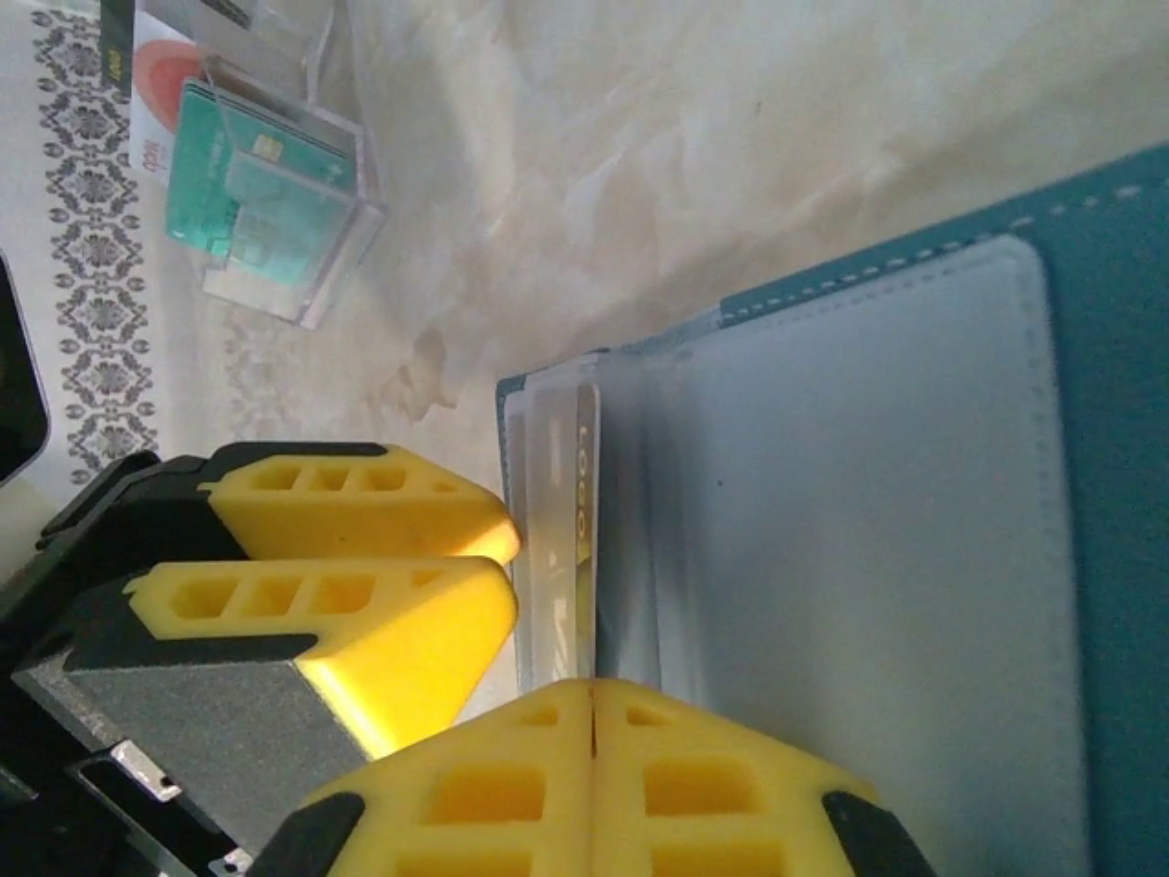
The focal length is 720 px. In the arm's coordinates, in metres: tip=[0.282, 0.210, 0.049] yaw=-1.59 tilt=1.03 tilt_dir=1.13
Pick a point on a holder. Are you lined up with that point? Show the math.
Holder: at (1115, 549)
Spot straight below the gripper: (756, 664)
Offset right in the picture ≈ 0.046 m
Offset up in the picture ≈ 0.027 m
Picture right, in the arm's axes = (cos(yaw), sin(yaw)) = (cos(-1.59), sin(-1.59)) = (-0.019, -1.000)
Picture up, in the arm's axes = (-sin(yaw), cos(yaw)) = (1.000, -0.019)
Move = offset right × picture right + offset up × picture up = 0.046 × (-0.019, -1.000) + 0.027 × (1.000, -0.019) = (0.026, -0.047) m
New position = tip + move = (0.282, 0.210) + (0.026, -0.047) = (0.308, 0.163) m
Length of the move = √(0.026² + (-0.047)²) = 0.054 m
Lined up (within 0.02 m)? 0.054 ≥ 0.02, so no
